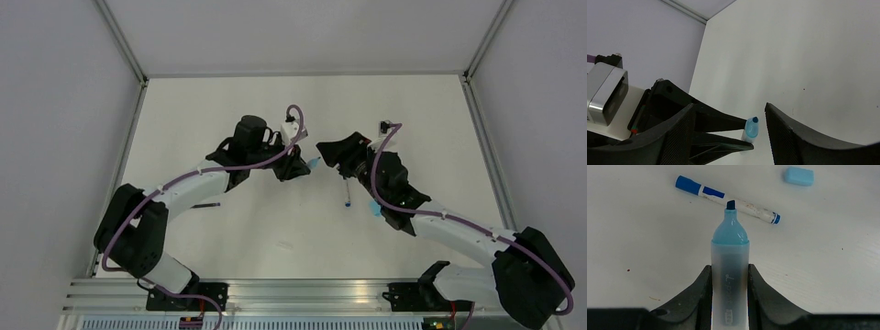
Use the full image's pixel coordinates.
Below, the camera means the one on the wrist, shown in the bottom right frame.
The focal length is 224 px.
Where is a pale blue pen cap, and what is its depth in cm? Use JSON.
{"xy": [798, 176], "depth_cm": 31.9}
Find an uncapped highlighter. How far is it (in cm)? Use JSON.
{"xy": [729, 275], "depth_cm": 13.7}
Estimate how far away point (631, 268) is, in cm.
26.0
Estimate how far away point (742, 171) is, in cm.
32.0
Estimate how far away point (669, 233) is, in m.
0.278
